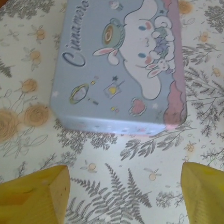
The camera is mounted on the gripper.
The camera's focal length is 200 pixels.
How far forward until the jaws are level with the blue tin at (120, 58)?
5.1 inches
